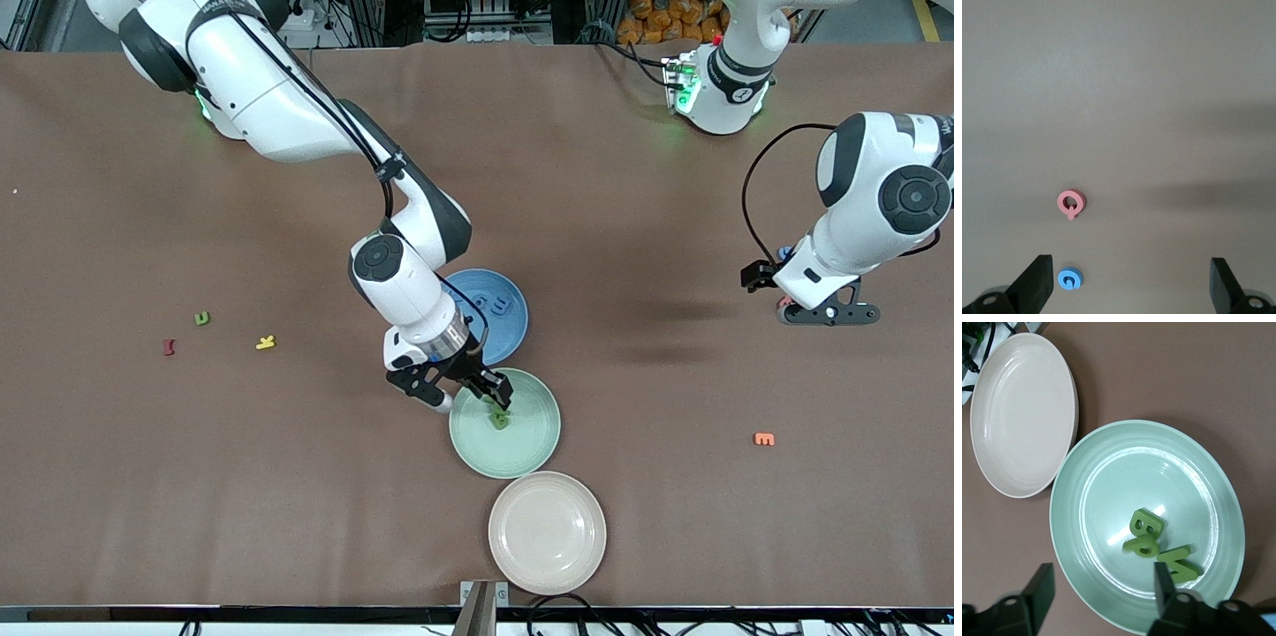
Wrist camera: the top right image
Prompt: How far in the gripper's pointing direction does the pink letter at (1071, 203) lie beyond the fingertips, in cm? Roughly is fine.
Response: 18 centimeters.

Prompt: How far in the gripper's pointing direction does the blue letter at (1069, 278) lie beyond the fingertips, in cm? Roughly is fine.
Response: 19 centimeters.

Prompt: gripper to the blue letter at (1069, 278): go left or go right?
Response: Left.

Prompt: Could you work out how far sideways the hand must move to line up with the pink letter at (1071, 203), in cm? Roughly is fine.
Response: Left by 9 centimeters.

